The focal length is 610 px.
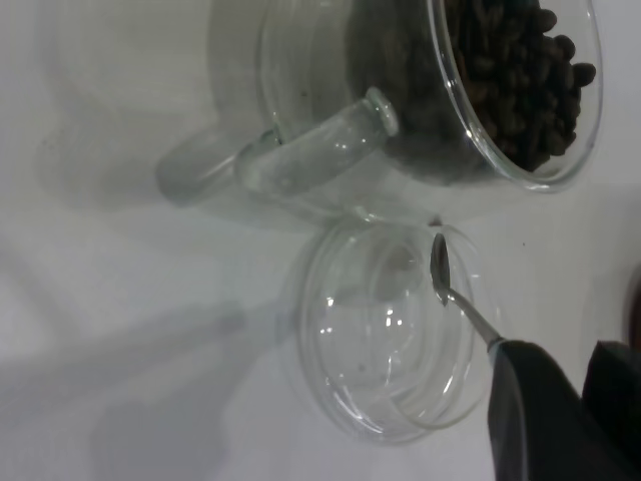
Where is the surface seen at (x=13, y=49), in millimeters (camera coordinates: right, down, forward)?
(-80, -51, 159)

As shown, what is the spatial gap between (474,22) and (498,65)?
14 millimetres

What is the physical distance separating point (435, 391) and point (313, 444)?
66mm

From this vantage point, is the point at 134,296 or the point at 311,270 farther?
the point at 311,270

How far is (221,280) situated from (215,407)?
0.040 metres

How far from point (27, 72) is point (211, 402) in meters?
0.107

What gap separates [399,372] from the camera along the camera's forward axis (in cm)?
24.5

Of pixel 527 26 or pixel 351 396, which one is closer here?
pixel 527 26

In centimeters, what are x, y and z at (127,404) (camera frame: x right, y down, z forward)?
(-5.6, 4.4, 17.4)

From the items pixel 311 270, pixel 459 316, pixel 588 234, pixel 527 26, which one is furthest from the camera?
pixel 588 234

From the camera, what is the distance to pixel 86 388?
16.6 cm

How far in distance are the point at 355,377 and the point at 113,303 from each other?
96mm

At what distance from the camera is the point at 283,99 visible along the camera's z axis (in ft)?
0.681

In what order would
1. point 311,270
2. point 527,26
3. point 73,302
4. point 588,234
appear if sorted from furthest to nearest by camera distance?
point 588,234 → point 311,270 → point 527,26 → point 73,302

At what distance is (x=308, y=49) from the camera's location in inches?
8.31

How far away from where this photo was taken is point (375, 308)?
0.779ft

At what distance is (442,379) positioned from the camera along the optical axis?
262 millimetres

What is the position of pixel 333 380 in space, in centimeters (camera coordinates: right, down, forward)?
(0.2, 4.8, 22.2)

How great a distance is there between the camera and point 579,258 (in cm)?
34.2

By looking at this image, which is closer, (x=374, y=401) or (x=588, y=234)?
(x=374, y=401)

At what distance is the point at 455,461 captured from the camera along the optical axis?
0.866ft

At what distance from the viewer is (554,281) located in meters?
0.324

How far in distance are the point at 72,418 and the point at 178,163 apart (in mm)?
78
